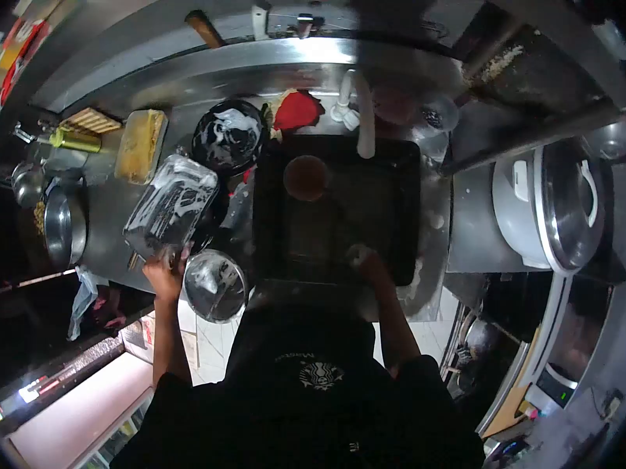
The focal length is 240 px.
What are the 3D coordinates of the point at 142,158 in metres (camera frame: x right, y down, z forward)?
(-0.548, -0.242, 0.603)

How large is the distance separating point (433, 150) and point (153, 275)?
0.754 m

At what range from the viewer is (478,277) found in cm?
93.2

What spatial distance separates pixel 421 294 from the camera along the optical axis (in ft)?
2.068

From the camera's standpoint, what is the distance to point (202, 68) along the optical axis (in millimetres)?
542

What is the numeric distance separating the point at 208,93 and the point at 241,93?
113mm

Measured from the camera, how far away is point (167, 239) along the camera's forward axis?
50.1cm

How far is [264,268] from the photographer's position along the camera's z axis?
0.991 meters

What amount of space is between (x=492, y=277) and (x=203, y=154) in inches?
47.72

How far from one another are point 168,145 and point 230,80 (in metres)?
0.294

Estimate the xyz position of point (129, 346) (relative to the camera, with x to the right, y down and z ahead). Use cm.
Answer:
(-172.8, 108.0, 160.6)

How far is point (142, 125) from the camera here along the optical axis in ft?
1.903

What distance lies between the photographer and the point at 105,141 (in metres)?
0.622

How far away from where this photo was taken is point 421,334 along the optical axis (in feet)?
4.866

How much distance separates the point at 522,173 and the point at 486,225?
10.97 inches

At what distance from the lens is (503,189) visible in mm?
504

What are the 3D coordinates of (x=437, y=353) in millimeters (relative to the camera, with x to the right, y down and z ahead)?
(934, 895, 1476)
